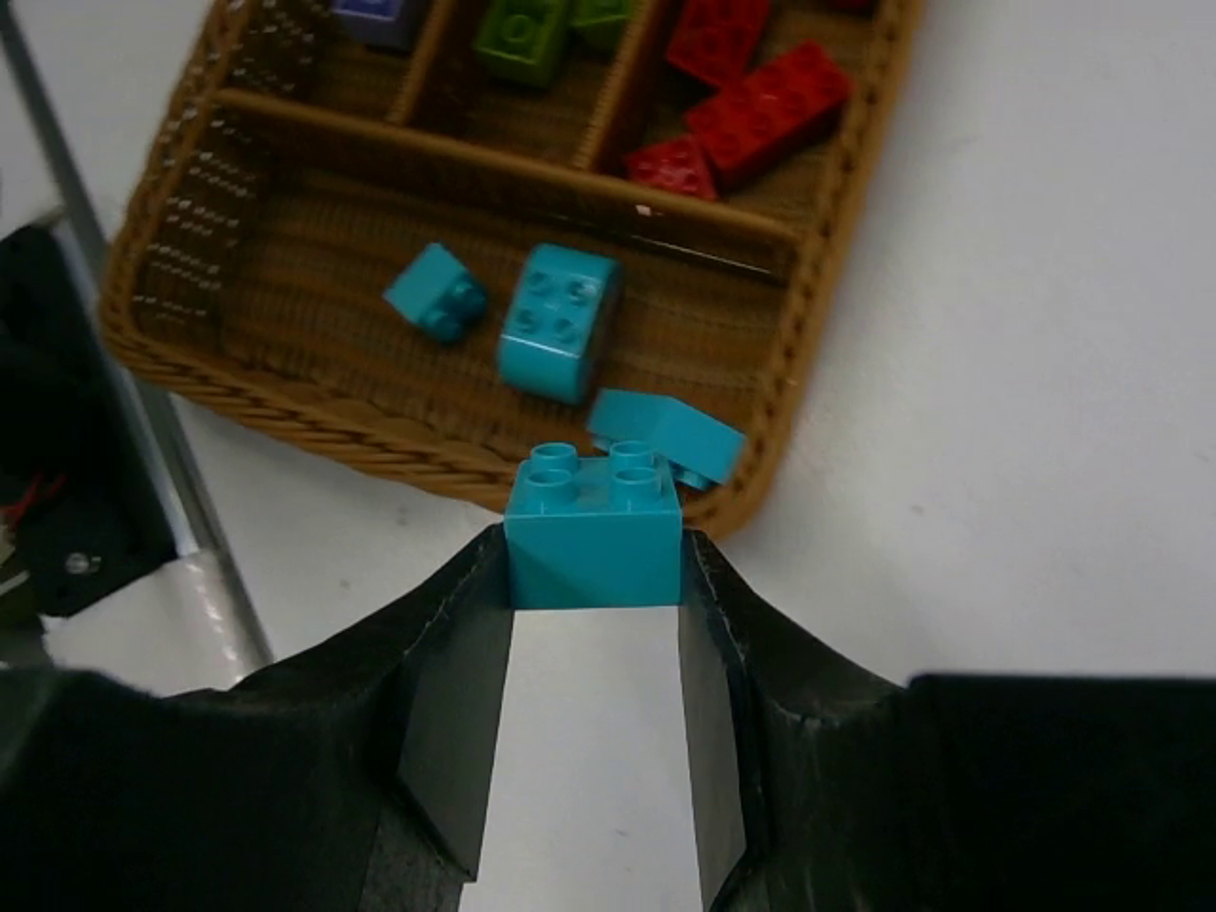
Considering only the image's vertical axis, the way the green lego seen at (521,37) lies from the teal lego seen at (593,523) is up.
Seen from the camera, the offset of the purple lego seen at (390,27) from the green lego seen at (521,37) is 0.064 m left, 0.012 m up and 0.013 m forward.
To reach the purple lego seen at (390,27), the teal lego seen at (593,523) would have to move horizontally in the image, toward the left.
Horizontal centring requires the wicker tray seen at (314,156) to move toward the right.
